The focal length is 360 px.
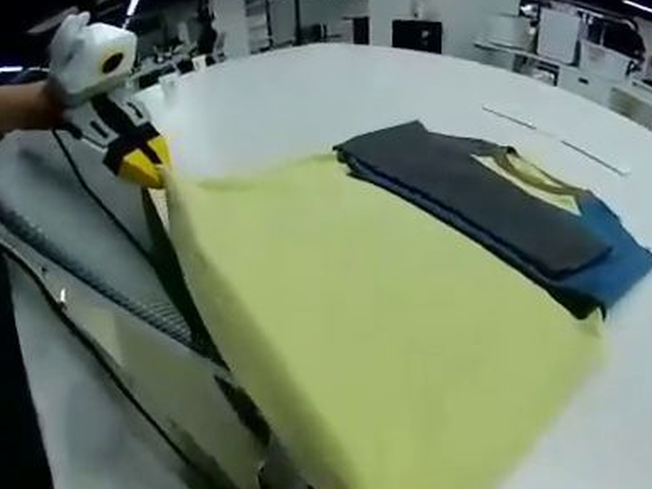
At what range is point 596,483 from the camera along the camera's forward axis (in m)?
0.113

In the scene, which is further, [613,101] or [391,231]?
[613,101]

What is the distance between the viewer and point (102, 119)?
0.916 feet

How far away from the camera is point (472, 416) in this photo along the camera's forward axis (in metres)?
0.135

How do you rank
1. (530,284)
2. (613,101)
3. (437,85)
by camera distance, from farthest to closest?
(613,101) → (437,85) → (530,284)

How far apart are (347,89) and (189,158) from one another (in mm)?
390

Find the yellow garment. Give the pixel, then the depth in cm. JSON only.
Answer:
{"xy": [389, 304], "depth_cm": 19.0}

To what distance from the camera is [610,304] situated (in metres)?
0.204

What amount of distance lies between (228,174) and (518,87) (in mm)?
785

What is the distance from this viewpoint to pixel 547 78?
2.084 m

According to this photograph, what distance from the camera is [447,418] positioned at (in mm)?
133

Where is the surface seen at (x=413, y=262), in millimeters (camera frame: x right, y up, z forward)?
(55, -11, 224)

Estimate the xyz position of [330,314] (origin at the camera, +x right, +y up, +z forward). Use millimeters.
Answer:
(2, -37, 184)

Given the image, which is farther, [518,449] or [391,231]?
[391,231]

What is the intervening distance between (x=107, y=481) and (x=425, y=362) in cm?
20.4

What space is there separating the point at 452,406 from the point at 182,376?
0.541ft

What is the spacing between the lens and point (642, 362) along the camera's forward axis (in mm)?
162

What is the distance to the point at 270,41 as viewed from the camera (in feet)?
16.899
